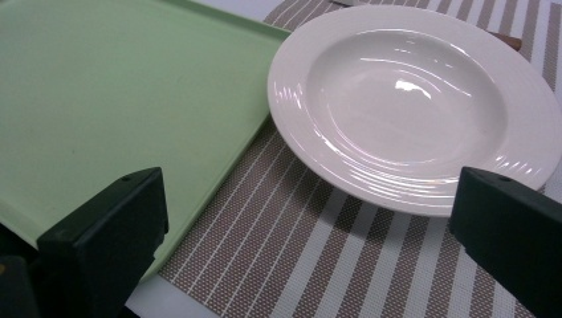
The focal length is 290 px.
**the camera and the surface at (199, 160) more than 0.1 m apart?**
yes

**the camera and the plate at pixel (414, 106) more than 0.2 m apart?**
yes

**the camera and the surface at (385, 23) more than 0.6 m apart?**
no

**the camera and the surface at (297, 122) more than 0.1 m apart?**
yes

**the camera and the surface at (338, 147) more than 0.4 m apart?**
no

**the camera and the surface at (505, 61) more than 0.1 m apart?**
yes

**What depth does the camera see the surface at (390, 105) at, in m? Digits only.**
0.246

